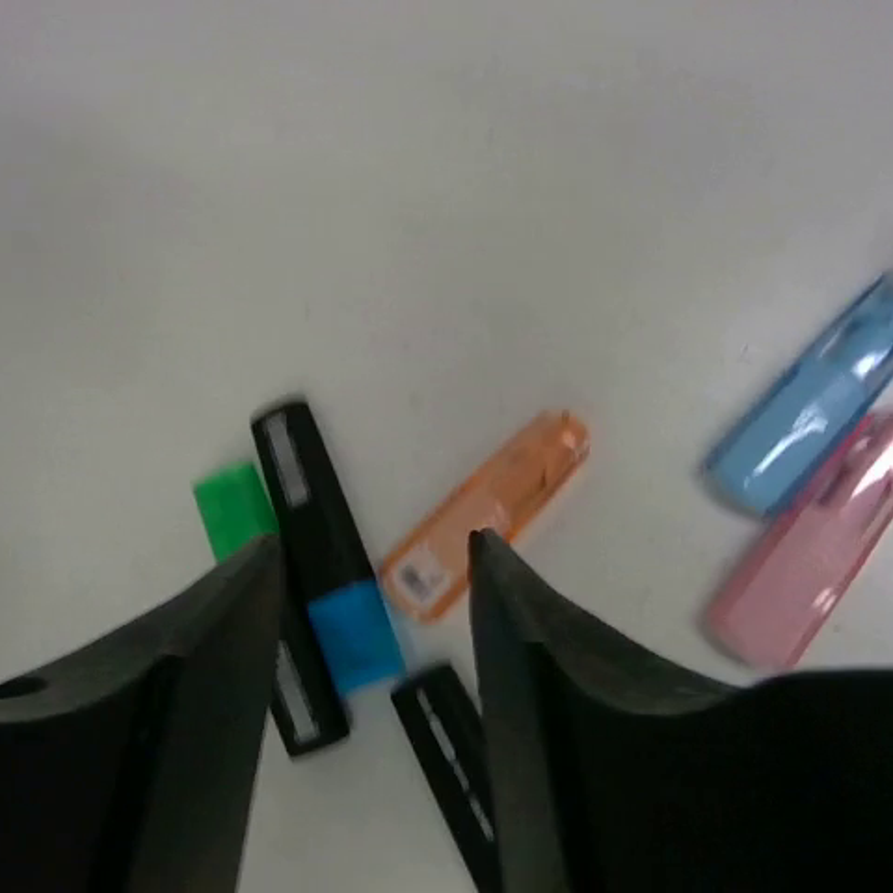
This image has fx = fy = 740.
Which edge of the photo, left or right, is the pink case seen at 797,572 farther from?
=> left
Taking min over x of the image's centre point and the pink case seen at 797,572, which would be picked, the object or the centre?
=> the centre
